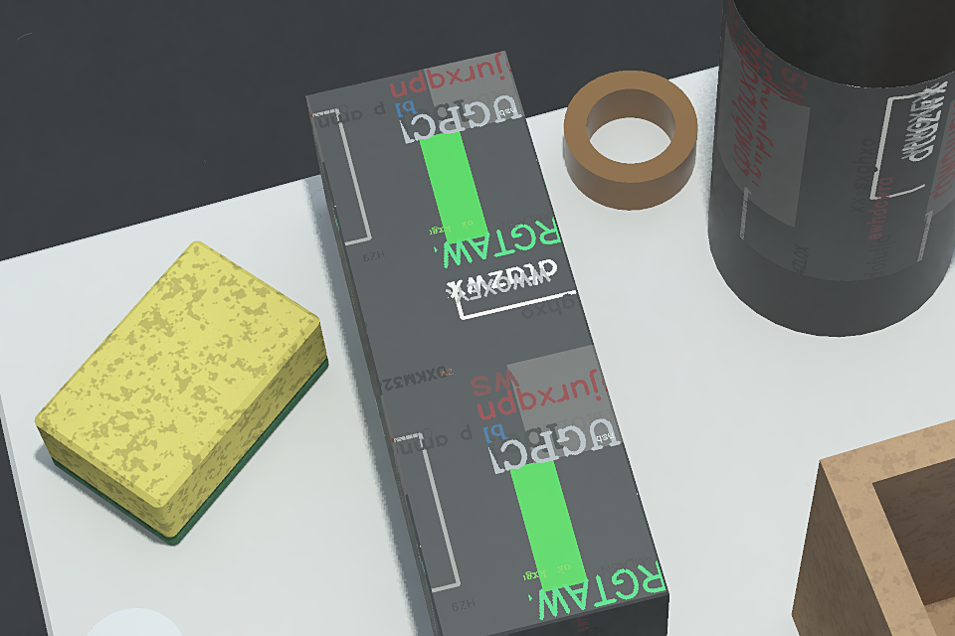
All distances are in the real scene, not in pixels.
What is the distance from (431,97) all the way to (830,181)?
0.143m

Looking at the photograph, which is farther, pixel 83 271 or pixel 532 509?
pixel 83 271

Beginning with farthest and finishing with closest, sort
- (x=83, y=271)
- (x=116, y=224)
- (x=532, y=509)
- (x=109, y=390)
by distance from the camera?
1. (x=116, y=224)
2. (x=83, y=271)
3. (x=109, y=390)
4. (x=532, y=509)

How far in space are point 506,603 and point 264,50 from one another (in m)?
1.041

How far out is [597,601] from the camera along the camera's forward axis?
72.4cm

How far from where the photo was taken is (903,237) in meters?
0.788

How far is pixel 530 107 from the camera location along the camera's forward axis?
1682mm

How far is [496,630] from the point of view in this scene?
721 millimetres

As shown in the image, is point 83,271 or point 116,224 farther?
point 116,224

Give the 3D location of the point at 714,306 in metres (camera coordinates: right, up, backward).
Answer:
(0.084, 0.004, -0.851)

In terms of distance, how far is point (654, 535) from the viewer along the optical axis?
810 millimetres

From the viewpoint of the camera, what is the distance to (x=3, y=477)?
1.563m

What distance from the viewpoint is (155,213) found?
1655 mm

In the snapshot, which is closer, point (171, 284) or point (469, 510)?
point (469, 510)

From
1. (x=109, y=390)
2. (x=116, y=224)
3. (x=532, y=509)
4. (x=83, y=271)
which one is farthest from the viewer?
(x=116, y=224)

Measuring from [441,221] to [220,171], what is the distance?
2.939 ft

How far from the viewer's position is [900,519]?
0.716 m

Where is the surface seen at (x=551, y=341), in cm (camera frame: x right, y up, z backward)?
(2.4, -0.7, -76.8)

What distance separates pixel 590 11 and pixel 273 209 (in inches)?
34.36

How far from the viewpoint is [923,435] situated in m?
0.691

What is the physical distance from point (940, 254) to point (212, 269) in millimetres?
249

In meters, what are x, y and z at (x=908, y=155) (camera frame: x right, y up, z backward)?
(0.133, 0.050, -0.742)

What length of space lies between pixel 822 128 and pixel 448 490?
0.523ft
